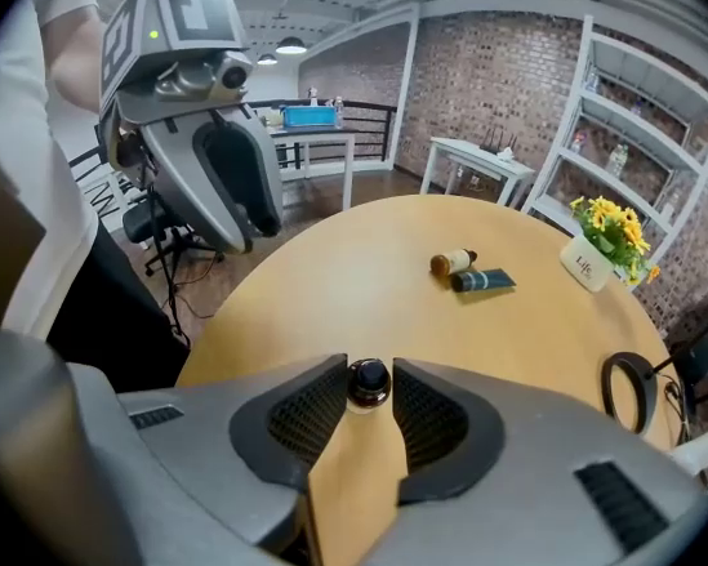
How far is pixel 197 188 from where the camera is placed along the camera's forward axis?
0.091 meters

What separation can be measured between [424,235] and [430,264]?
0.077 metres

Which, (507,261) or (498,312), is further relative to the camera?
(507,261)

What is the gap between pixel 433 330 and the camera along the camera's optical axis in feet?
0.670

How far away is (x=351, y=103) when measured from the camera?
1.943 m

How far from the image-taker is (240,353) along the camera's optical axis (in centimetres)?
17.4

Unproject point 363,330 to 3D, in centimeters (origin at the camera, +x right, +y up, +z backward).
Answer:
(0.9, -5.0, -20.2)

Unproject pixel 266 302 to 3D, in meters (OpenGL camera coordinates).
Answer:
(-0.100, -0.023, -0.215)

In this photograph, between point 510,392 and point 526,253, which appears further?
point 526,253

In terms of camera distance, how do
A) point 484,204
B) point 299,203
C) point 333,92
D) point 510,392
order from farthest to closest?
point 333,92
point 299,203
point 484,204
point 510,392

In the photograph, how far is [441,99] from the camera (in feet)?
5.475

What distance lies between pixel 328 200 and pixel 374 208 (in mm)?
1806

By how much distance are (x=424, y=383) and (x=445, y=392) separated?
0.014 metres

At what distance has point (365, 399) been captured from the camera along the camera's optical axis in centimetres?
12.0

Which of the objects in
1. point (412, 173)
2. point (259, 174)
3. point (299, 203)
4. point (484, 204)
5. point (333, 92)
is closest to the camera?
point (259, 174)

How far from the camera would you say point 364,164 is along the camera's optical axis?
2689mm

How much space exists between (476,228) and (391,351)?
12.99 inches

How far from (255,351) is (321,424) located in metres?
0.118

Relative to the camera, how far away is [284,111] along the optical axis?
3.754 ft

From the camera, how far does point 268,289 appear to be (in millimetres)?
227

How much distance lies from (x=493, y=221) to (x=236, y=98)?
52.1 centimetres

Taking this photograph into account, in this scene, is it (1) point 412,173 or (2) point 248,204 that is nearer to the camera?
(2) point 248,204

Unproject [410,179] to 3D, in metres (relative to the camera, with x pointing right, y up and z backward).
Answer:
(0.856, 1.557, -2.614)
